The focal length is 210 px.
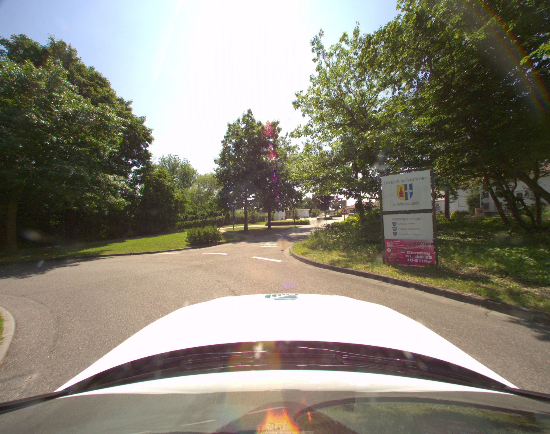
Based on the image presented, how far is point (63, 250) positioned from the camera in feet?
43.3

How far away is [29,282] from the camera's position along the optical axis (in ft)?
19.2

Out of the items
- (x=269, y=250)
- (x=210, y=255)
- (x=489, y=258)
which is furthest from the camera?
(x=269, y=250)

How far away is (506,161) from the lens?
7.65 meters

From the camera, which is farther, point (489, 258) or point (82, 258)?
point (82, 258)

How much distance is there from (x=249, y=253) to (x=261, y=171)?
1058 centimetres

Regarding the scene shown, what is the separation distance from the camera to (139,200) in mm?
22374

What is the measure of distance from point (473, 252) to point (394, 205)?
8.25ft

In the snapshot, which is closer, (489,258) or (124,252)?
(489,258)

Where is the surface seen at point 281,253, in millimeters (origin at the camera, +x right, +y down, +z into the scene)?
(122, 1651, 9127)

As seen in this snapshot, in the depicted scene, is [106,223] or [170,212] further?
[170,212]

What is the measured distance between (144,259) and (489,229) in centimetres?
1671

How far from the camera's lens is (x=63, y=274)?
261 inches

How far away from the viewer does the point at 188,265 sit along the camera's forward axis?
278 inches

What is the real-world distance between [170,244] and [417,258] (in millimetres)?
14247

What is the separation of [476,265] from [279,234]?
14.8 m

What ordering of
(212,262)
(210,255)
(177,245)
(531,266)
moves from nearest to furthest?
(531,266) → (212,262) → (210,255) → (177,245)

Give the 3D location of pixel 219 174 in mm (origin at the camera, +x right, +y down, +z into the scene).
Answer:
(-6737, -4577, 23212)

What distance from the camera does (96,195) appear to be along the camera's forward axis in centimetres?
1289

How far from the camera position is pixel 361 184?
9506 mm

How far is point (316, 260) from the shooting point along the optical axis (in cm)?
703

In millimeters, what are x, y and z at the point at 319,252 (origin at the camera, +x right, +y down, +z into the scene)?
(1599, 1445, 8160)

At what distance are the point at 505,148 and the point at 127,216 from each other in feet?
89.8
